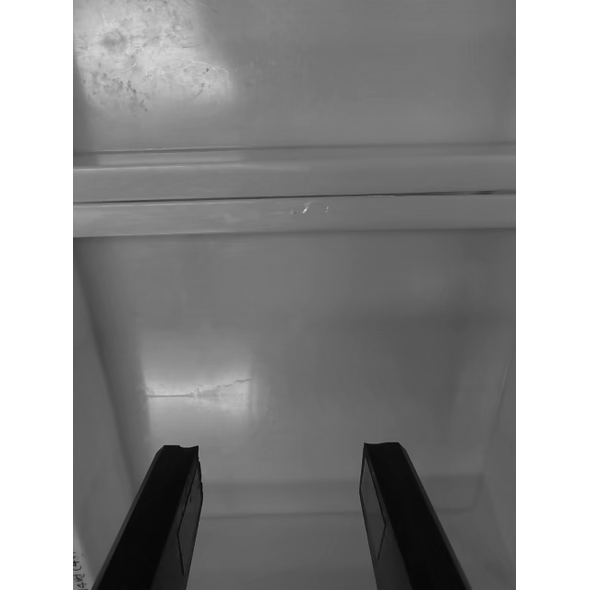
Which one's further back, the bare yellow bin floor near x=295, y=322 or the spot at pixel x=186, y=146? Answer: The bare yellow bin floor near x=295, y=322.
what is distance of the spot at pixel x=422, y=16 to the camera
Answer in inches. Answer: 7 in.
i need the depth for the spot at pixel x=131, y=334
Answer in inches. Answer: 10 in.
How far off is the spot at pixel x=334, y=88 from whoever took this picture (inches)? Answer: 8 in.
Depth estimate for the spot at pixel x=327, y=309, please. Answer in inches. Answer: 10 in.
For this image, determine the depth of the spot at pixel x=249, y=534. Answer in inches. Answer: 12 in.
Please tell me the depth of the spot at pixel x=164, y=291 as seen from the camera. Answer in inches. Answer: 10 in.
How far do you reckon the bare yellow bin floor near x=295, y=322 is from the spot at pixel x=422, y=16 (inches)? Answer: 7 in.
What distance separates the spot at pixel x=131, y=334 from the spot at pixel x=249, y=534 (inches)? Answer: 8 in.
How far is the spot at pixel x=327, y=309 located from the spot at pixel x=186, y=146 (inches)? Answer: 5 in.
